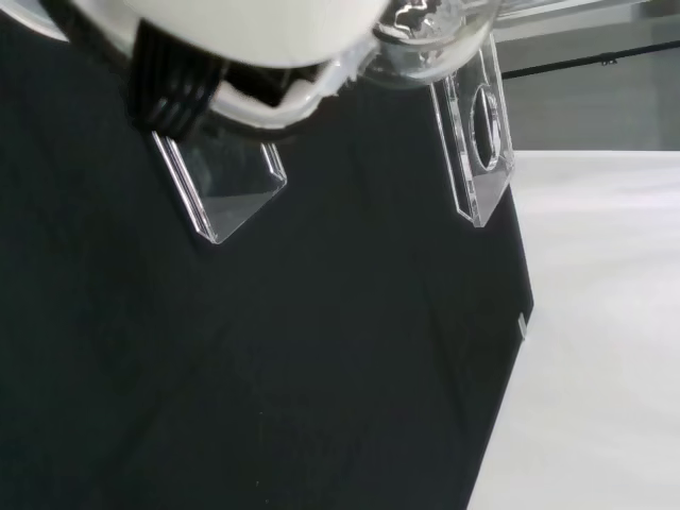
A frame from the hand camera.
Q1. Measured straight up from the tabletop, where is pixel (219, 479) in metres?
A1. 0.000

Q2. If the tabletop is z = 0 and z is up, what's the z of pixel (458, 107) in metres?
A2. 0.178

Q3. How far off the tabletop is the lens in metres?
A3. 0.303

